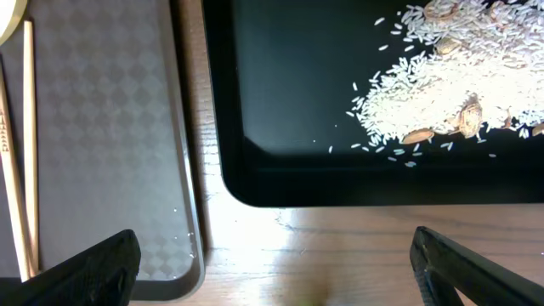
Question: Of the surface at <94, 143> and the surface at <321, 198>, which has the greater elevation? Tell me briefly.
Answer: Of the surface at <94, 143> and the surface at <321, 198>, the surface at <321, 198> is higher.

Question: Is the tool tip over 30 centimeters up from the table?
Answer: No

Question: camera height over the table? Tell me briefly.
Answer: The lens's height over the table is 20 centimeters.

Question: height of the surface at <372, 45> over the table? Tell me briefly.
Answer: Measured up from the table, the surface at <372, 45> is at 0 centimeters.

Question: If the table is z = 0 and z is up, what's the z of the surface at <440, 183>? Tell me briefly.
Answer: Relative to the table, the height of the surface at <440, 183> is 2 centimeters.

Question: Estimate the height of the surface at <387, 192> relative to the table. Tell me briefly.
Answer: The surface at <387, 192> is 3 centimeters above the table.

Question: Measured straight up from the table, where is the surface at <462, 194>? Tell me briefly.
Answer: Measured up from the table, the surface at <462, 194> is at 3 centimeters.

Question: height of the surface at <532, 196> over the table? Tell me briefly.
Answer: Measured up from the table, the surface at <532, 196> is at 4 centimeters.

